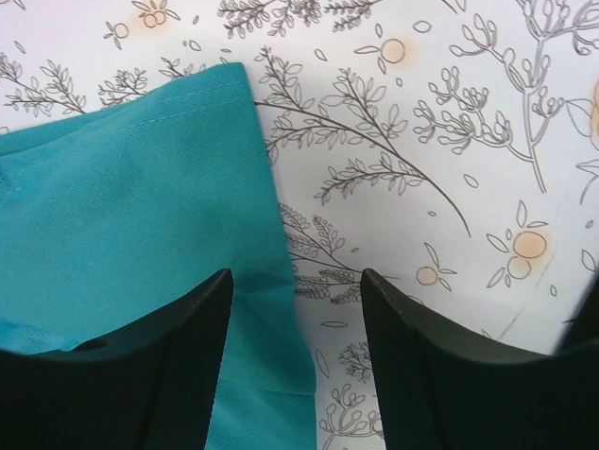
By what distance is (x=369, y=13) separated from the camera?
0.464 feet

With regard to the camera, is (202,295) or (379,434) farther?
(379,434)

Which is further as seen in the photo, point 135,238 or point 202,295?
point 135,238

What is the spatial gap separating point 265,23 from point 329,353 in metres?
0.137

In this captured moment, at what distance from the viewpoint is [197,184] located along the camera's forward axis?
0.497ft

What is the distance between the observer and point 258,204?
0.152 m

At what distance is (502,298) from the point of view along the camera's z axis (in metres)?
0.151

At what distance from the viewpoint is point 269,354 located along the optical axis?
159mm

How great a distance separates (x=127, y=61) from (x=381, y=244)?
127 mm

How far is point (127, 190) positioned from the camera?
151 mm

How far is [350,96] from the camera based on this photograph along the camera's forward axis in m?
0.146

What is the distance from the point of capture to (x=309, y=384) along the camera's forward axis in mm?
160

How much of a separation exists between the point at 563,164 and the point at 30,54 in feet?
0.718

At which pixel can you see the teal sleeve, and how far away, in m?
(138, 207), 0.153 m

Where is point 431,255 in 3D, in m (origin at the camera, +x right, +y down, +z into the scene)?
(0.054, 0.013, 0.151)

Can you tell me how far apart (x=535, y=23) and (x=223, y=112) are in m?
0.122

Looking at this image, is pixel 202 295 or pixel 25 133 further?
pixel 25 133

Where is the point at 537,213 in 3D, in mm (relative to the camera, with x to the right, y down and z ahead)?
(94, -5, 146)
